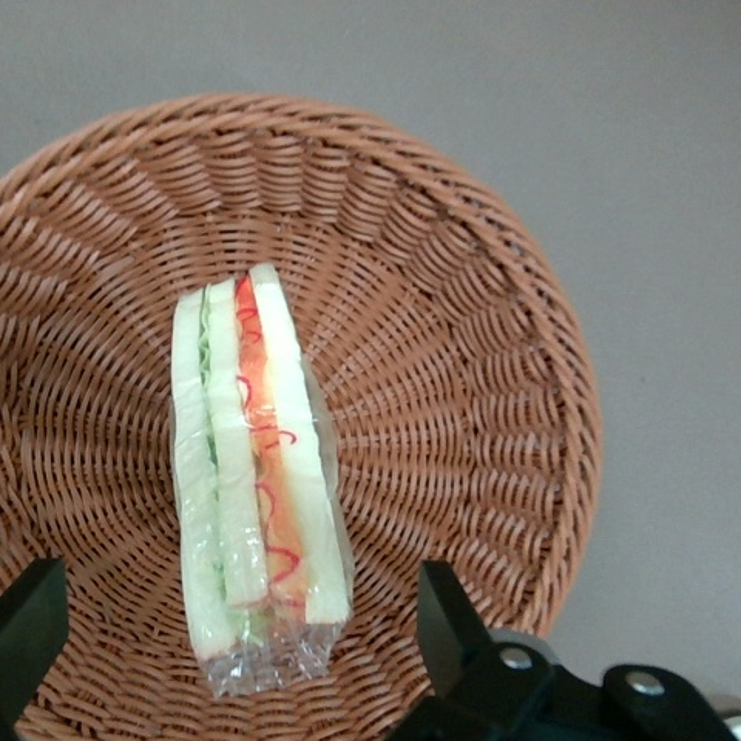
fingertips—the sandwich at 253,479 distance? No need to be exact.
Around 4 cm
